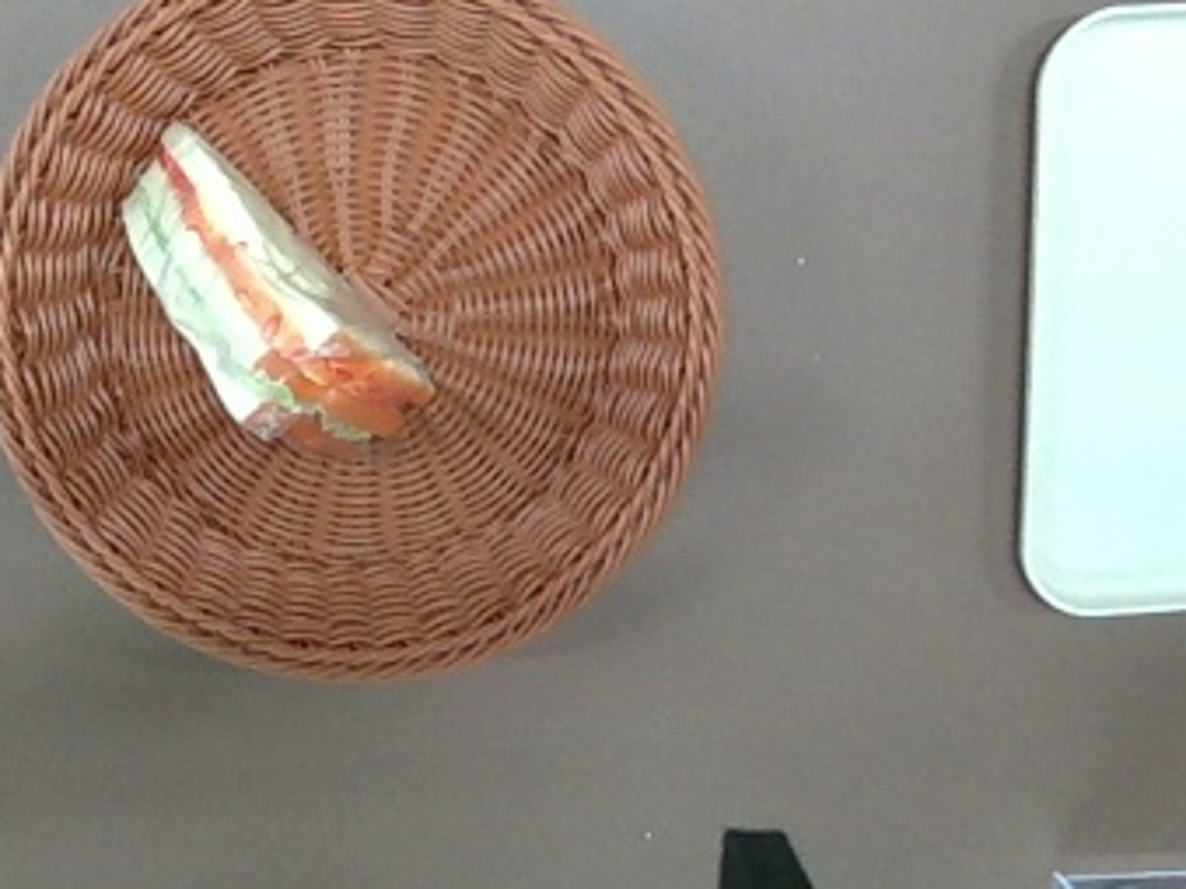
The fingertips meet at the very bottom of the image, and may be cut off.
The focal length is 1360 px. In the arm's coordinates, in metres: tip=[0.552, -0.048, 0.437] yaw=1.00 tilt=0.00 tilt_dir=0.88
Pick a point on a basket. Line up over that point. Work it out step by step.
Basket: at (467, 152)
Going straight down, the gripper lands at: (392, 398)
Gap right in the image ≈ 0.030 m
Gap up in the image ≈ 0.093 m
Image right, in the arm's axes = (cos(yaw), sin(yaw)) = (cos(1.00), sin(1.00)) = (0.540, 0.841)
Image up, in the arm's axes = (-sin(yaw), cos(yaw)) = (-0.841, 0.540)
Move = gap right · image right + gap up · image up = 0.030 · (0.540, 0.841) + 0.093 · (-0.841, 0.540) = (-0.062, 0.075) m
Target = tip + move = (0.552, -0.048) + (-0.062, 0.075) = (0.490, 0.027) m
Length of the move = √((-0.062)² + 0.075²) = 0.097 m
Already lined up (within 0.02 m)? 0.097 ≥ 0.02, so no
